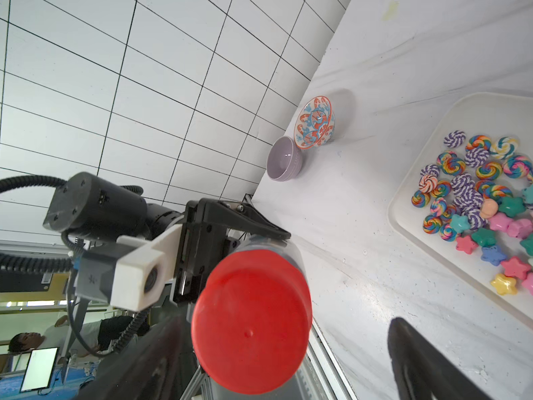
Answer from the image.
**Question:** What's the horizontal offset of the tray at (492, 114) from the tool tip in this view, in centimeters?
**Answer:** 28.8 to the right

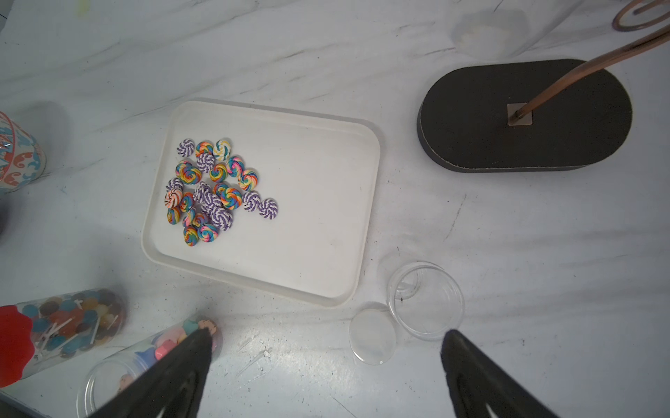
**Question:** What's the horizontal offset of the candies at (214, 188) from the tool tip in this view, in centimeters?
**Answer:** 15.8 to the left

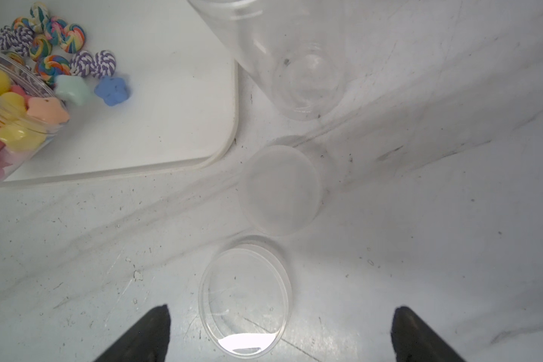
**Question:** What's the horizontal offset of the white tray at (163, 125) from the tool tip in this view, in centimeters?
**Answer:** 9.7 to the left

